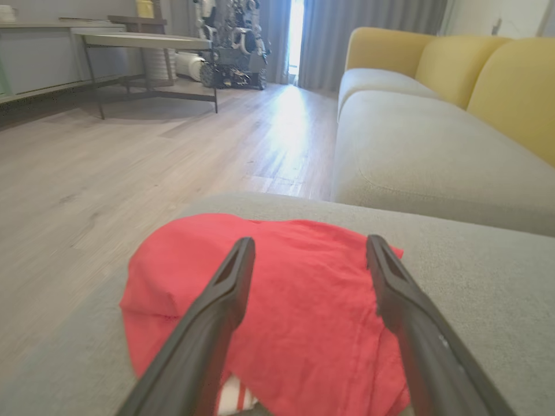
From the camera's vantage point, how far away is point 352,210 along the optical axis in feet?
1.252

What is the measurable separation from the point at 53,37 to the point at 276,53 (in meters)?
2.196

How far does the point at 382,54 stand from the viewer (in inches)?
95.06

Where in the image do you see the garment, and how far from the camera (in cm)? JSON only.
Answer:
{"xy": [309, 312], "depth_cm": 18.4}

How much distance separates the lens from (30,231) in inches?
35.21

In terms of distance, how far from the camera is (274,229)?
259 mm

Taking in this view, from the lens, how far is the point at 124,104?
216.1cm

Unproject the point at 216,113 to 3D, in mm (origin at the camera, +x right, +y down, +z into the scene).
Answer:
(-437, -687, 2141)

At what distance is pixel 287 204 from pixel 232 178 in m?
0.901

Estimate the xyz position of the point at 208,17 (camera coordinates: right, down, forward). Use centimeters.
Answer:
(-71.1, -198.2, 305.9)

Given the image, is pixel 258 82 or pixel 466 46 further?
pixel 258 82

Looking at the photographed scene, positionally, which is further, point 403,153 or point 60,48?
point 60,48

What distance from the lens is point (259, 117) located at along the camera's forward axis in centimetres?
213.3

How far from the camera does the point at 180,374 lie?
6.1 cm

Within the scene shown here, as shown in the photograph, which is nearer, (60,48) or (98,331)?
(98,331)

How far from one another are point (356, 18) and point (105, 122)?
270.4 centimetres

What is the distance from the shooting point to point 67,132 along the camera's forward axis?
1.629m

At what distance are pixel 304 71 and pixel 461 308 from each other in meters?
3.579
